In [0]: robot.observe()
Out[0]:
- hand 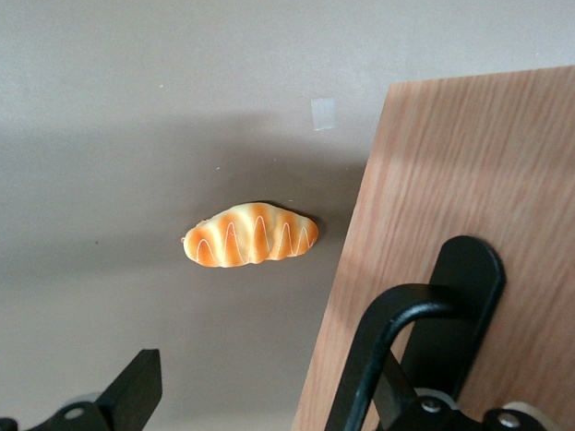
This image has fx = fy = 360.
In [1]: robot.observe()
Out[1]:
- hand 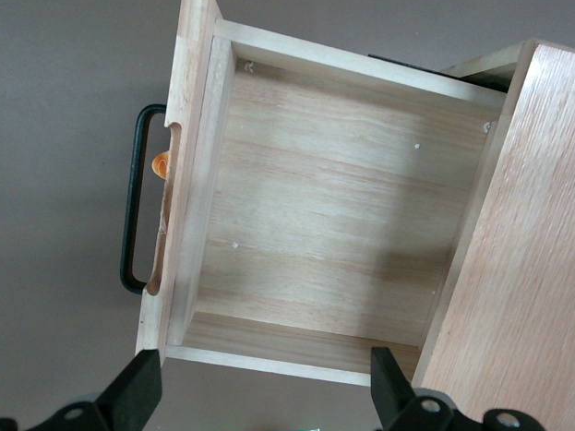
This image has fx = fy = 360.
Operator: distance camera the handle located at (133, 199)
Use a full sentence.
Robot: The z-distance from the camera to the handle located at (133, 199) is 30.5 centimeters.
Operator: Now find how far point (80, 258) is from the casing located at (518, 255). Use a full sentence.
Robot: distance from the casing located at (518, 255) to point (80, 258) is roughly 60.6 centimeters
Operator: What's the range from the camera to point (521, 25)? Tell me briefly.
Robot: The distance from the camera to point (521, 25) is 54.3 centimeters.
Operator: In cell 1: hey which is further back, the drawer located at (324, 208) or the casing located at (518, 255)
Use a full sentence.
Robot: Of the drawer located at (324, 208) and the casing located at (518, 255), the camera is farther from the drawer.
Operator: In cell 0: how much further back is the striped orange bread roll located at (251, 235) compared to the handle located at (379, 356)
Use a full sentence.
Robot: The depth offset of the striped orange bread roll located at (251, 235) relative to the handle located at (379, 356) is 22.4 centimeters.
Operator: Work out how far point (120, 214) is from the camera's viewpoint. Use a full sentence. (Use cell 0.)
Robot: The estimated depth of point (120, 214) from the camera is 34.6 centimeters.
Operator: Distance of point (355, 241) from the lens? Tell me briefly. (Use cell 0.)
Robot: Point (355, 241) lies at roughly 20.0 centimeters from the camera.
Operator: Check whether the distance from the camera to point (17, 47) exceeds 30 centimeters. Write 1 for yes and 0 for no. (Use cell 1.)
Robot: 1
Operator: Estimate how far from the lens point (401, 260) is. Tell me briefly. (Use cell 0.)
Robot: The camera is separated from point (401, 260) by 16.3 centimeters.
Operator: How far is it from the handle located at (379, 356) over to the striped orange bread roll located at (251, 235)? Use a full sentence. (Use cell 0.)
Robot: From the handle located at (379, 356) to the striped orange bread roll located at (251, 235) it is 23.5 centimeters.
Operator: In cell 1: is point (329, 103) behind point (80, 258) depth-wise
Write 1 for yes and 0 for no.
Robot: 0
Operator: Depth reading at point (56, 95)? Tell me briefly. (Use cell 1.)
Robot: The camera depth at point (56, 95) is 52.9 centimeters.
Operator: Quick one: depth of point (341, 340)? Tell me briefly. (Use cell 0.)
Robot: The depth of point (341, 340) is 19.9 centimeters.
